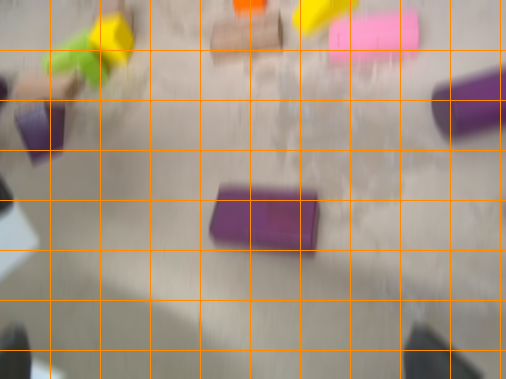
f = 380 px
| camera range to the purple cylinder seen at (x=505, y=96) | 20.1 cm. |
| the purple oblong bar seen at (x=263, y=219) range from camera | 21.4 cm. |
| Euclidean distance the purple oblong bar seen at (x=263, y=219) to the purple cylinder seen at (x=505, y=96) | 14.1 cm. |
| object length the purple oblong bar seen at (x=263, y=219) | 6.0 cm. |
